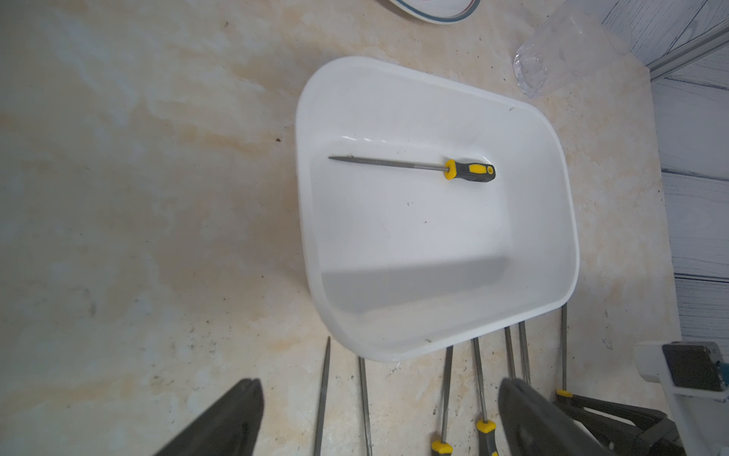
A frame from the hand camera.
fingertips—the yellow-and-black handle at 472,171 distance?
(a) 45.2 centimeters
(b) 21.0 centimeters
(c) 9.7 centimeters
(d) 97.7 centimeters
(b)
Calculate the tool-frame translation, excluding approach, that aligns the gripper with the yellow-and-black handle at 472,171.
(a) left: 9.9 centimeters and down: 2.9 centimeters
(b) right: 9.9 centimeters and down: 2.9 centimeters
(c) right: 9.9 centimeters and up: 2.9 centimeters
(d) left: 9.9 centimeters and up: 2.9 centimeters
(c)
